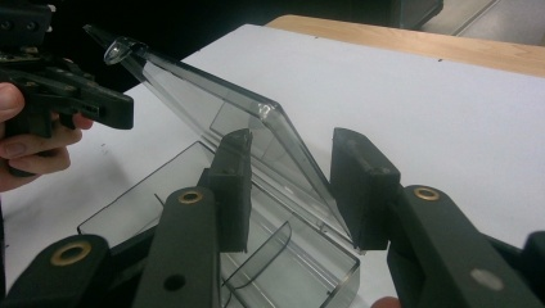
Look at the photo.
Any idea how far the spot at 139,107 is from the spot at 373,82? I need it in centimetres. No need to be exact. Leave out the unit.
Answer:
34
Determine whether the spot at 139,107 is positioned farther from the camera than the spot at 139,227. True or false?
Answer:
True
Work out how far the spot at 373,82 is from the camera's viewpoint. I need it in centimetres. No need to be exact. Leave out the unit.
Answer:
34
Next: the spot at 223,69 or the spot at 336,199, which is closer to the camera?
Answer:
spot at 336,199
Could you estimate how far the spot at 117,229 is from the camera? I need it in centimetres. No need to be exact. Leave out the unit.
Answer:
24
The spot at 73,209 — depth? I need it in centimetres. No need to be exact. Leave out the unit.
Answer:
30
